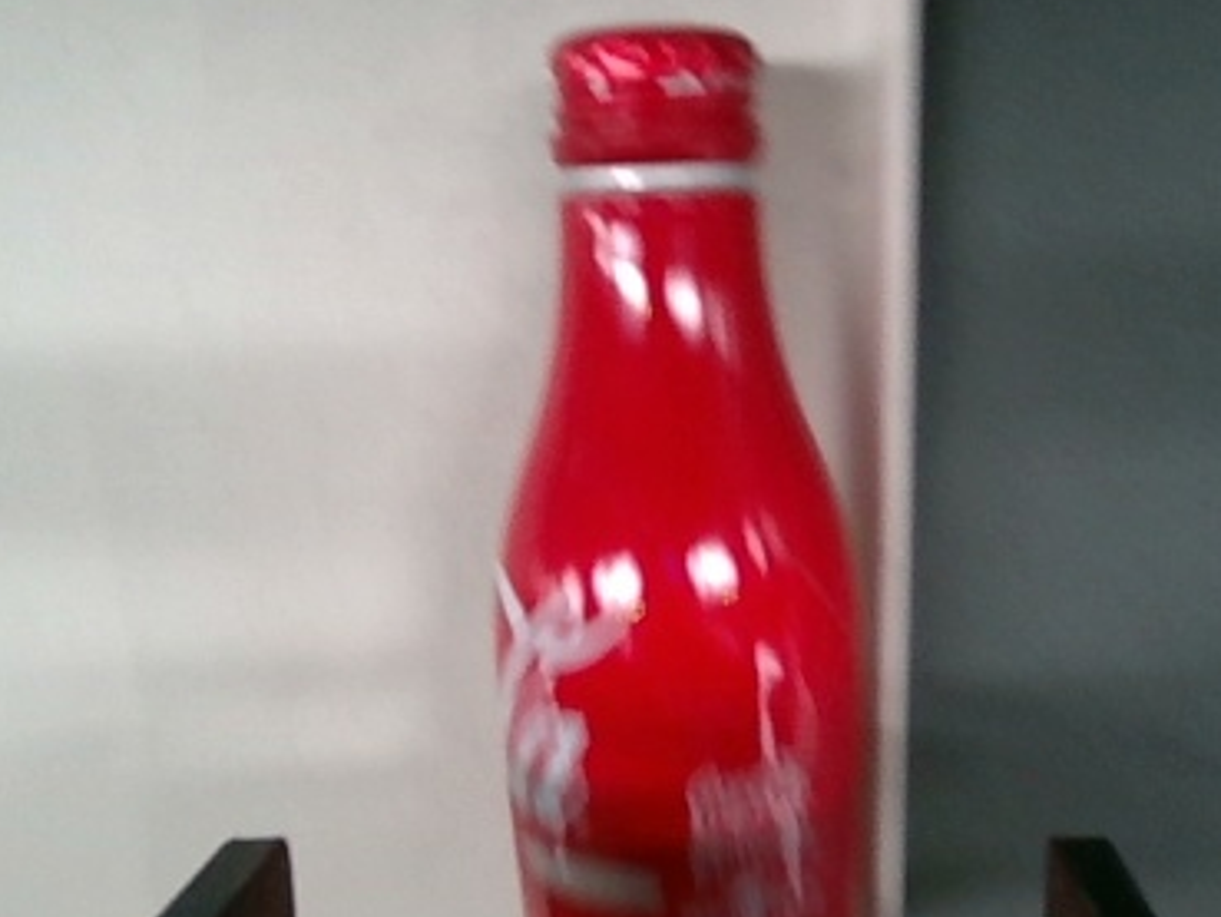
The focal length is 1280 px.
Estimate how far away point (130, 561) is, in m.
0.217
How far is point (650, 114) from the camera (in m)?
0.166
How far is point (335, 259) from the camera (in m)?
0.208
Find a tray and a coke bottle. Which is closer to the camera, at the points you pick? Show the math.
Tray: at (97, 292), depth ~ 21.0 cm
Coke bottle: at (673, 690), depth ~ 16.8 cm
Depths: 16.8 < 21.0
Answer: coke bottle
